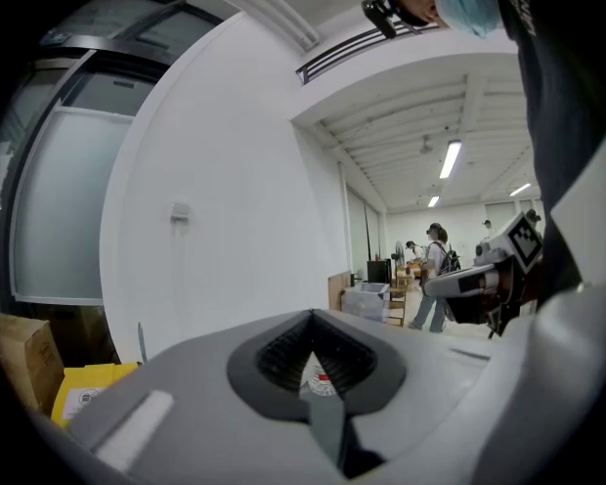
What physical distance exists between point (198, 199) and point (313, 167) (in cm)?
125.6

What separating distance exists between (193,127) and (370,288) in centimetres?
236.8

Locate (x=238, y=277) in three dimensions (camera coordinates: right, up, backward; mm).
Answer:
(-377, -206, -823)

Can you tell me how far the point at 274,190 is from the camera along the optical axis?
108.5cm

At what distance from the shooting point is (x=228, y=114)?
771 millimetres

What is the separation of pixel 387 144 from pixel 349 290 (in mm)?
2238

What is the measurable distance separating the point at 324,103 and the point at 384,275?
8.708 ft

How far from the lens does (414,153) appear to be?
1.899 metres

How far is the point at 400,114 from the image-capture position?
1233 millimetres

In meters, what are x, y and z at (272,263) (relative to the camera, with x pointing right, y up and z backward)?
(-0.216, -0.148, -1.020)

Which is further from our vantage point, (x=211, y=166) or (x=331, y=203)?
(x=331, y=203)

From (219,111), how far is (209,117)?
0.105 meters

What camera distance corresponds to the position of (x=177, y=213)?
58.4cm

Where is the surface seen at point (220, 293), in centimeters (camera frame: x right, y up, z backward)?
(-45.0, -28.1, -72.5)

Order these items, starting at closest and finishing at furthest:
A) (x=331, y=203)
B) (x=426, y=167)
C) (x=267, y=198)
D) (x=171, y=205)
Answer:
(x=171, y=205) → (x=267, y=198) → (x=331, y=203) → (x=426, y=167)

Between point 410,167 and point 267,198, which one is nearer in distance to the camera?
point 267,198

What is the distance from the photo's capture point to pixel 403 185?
3170 mm

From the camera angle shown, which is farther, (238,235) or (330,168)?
(330,168)

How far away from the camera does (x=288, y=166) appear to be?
48.28 inches

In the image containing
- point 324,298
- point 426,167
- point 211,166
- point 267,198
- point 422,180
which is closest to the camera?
point 211,166

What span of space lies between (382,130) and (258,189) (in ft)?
6.258

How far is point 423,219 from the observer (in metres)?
4.138

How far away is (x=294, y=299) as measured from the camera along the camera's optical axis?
115.3 cm
